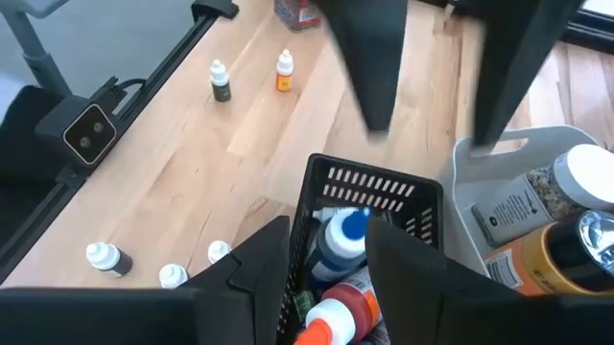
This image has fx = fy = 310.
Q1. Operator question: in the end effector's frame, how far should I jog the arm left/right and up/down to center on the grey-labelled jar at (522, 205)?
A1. 16.3 cm to the right, 5.4 cm down

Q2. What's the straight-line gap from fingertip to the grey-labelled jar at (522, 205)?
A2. 21.3 cm

